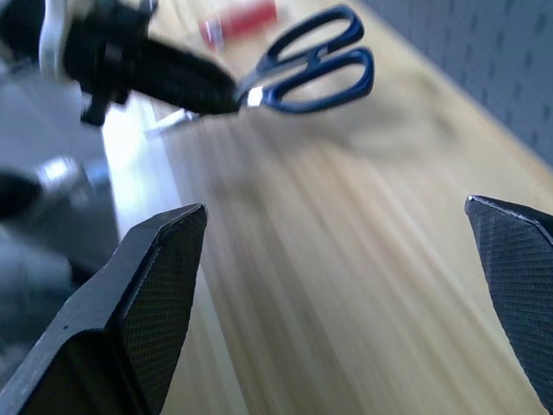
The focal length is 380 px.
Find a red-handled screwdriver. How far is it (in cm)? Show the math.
Pixel: (240, 15)
Edges: (203, 37), (276, 6)
Size in the image = √((276 - 203)² + (37 - 6)²) = 79 px
True size ≈ 8.8 cm
Distance = focal length · true size / size in the image = 380 · 8.8 / 79 = 42.3 cm
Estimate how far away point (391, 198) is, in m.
0.25
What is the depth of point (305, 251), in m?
0.24
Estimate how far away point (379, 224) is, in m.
0.24
